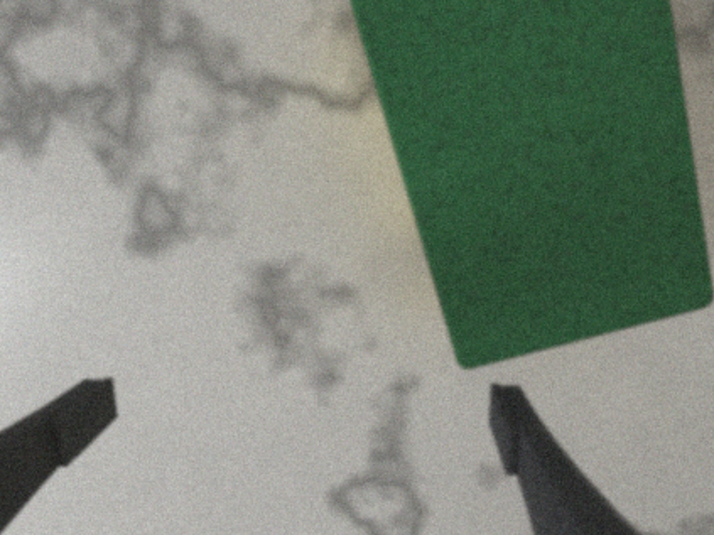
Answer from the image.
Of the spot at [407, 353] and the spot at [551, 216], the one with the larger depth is the spot at [407, 353].
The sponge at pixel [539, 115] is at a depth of 3.8 inches.
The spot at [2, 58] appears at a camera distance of 5.3 inches.
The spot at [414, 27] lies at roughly 3.7 inches from the camera.
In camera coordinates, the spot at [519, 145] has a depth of 3.9 inches.
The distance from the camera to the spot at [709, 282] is 4.1 inches.
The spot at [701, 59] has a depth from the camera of 4.7 inches.
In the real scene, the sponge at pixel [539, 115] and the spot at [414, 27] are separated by 1.2 inches, point to point.
